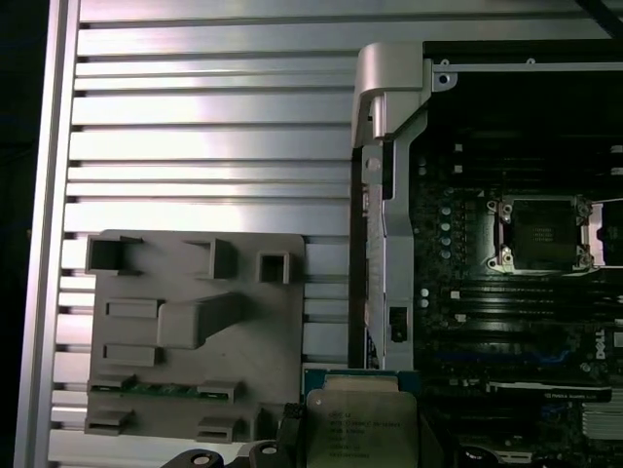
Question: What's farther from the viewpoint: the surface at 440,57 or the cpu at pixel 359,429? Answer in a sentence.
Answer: Of the surface at 440,57 and the cpu at pixel 359,429, the more remote from the camera is the surface at 440,57.

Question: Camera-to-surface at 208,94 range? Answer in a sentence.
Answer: Along the camera's viewing axis, the surface at 208,94 is 41.0 cm out.

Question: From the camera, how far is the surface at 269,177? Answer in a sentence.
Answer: From the lens, the surface at 269,177 is about 39.8 cm away.

